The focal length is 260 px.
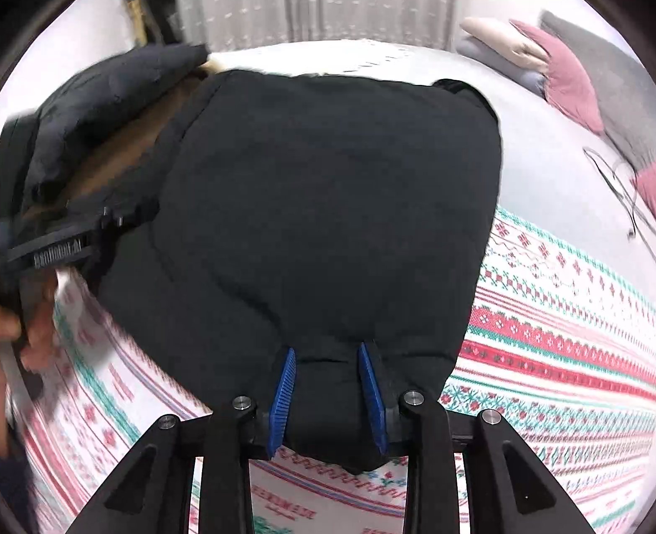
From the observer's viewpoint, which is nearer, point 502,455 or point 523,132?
point 502,455

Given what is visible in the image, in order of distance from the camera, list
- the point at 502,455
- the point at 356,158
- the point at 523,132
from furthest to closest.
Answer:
the point at 523,132, the point at 356,158, the point at 502,455

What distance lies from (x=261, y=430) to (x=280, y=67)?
67.8 cm

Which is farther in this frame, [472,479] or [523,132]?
[523,132]

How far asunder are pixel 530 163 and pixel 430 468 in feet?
1.373

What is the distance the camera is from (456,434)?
0.060 m

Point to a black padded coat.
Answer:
(328, 204)

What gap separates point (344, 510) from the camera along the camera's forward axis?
0.310ft

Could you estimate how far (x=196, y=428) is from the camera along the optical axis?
0.062m

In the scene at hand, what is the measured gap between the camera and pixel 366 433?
8.6 cm

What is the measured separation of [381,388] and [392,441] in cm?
2.2

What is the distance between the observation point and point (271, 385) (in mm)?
81

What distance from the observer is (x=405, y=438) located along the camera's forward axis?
0.060 metres

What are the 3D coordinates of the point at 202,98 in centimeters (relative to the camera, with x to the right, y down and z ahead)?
(-12.4, -17.0, 19.6)

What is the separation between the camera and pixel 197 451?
0.184 feet

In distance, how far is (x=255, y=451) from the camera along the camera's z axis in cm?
5.7

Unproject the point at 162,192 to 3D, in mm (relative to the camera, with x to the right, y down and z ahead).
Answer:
(-136, -64, 176)
